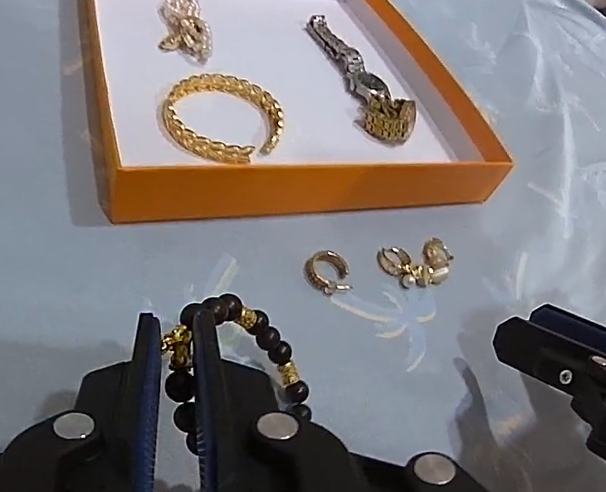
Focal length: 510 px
**Does pixel <336, 386> lie beyond 0.27 m of the camera?**
No.

**how far away is the wristwatch located at <366, 88> from the camera in this shot**
0.291 m.

**The orange box located at <307, 196> is how far from the camera?**
0.214 m.

**quick check: pixel <66, 28> or pixel <61, 238> closer to cam?**
Pixel <61, 238>.

**Report the point-to-point distance between the wristwatch located at <366, 88> and pixel <336, 386>.**
0.180 m.

